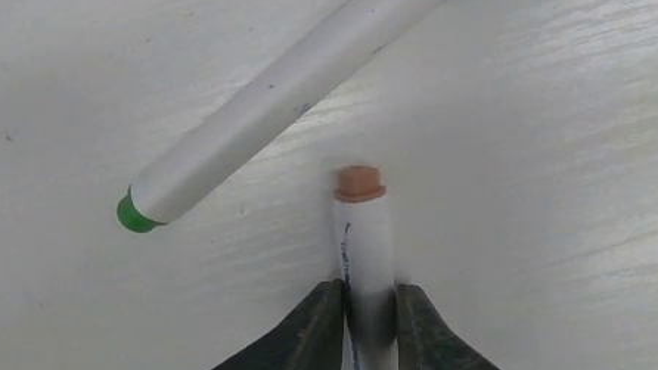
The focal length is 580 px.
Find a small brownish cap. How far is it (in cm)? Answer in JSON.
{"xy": [360, 183], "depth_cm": 13.9}
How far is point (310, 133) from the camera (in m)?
0.140
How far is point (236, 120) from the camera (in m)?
0.136
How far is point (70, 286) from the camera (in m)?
0.150
